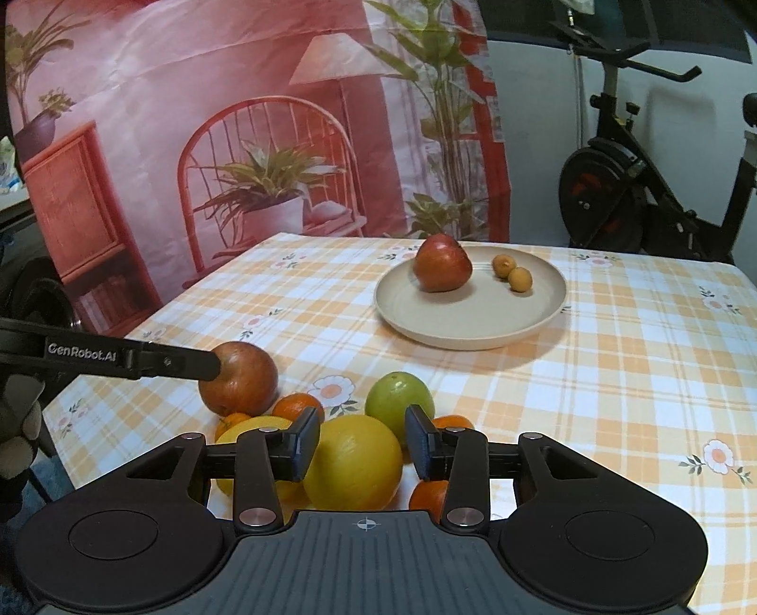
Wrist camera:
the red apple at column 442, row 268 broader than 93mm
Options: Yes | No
No
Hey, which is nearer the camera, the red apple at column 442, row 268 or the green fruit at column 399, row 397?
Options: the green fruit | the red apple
the green fruit
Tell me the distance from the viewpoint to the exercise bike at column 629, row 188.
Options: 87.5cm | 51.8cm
87.5cm
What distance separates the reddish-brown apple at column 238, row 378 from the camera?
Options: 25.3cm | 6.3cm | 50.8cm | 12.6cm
25.3cm
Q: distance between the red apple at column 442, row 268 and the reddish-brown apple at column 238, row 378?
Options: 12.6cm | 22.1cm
22.1cm
